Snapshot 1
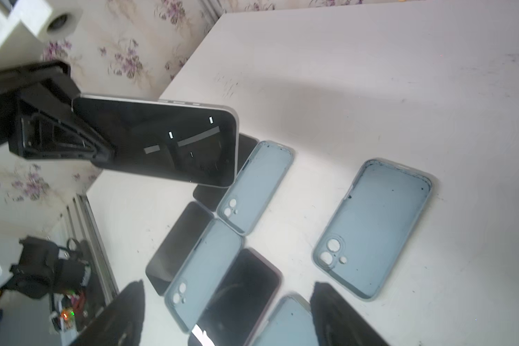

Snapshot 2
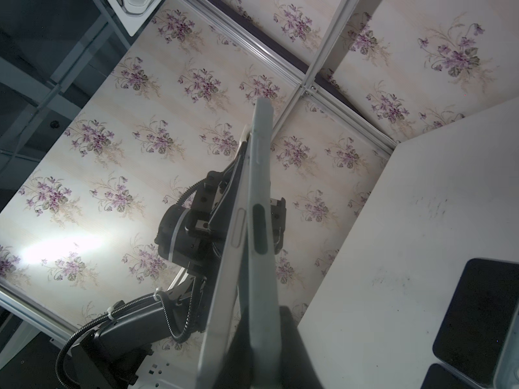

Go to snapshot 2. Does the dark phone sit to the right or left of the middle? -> right
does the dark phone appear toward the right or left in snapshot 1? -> left
